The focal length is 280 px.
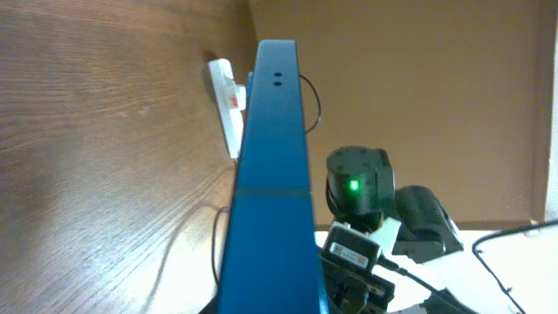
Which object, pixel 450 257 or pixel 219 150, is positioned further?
pixel 219 150

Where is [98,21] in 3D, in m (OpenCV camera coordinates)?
(-0.205, -0.155, 0.318)

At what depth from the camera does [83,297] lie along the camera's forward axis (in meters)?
0.26

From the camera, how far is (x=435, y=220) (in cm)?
31.0

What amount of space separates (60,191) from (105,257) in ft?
0.27

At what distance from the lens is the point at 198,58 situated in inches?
20.86

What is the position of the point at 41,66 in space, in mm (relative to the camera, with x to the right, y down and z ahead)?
(-213, -82, 251)

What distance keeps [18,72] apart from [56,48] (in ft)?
0.15

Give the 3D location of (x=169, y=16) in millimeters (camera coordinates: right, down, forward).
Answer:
(-178, -229, 455)

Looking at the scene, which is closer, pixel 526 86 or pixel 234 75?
pixel 234 75

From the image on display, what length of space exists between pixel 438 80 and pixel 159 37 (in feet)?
2.51

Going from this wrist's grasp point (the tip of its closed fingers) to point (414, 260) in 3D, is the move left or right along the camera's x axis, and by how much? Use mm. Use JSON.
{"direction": "right", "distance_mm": 151}

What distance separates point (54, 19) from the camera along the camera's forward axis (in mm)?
268

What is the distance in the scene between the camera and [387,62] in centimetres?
84.6

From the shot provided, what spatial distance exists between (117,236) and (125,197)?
44 mm

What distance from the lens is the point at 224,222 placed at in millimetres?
551

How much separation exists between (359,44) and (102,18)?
71.6 cm

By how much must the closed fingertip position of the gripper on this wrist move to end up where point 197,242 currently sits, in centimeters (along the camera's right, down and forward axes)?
(-13.1, 10.2, 35.9)

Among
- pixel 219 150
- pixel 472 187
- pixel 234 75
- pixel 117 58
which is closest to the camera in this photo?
pixel 117 58

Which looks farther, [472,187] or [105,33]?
[472,187]

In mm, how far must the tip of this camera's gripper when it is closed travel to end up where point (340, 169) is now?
216

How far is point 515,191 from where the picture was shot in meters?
0.86

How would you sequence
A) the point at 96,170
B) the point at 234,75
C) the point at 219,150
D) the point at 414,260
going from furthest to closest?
the point at 234,75 > the point at 219,150 > the point at 414,260 > the point at 96,170

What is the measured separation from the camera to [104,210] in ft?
0.97

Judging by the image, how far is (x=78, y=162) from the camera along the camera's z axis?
27.3cm

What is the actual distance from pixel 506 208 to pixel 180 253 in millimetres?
973

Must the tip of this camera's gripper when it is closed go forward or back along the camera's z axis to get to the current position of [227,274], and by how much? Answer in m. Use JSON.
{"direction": "back", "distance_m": 0.039}
